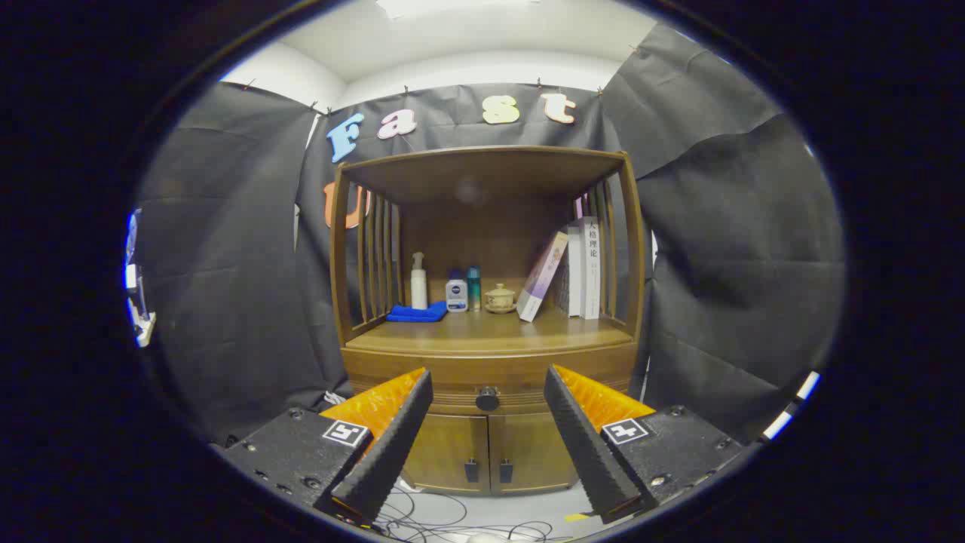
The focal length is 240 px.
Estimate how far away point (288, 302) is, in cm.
87.9
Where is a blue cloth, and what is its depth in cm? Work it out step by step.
Position in the image: (403, 314)
Edges: (386, 316), (447, 310)
Apparent size = √((447 − 386)² + (316 − 310)²) = 61 px
Actual size ≈ 15.8 cm
Distance from the camera = focal length × actual size / apparent size = 240 × 15.8 / 61 = 62.2 cm
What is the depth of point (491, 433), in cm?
36.4
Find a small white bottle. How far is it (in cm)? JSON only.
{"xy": [420, 289], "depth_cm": 67.2}
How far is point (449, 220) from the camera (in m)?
0.710
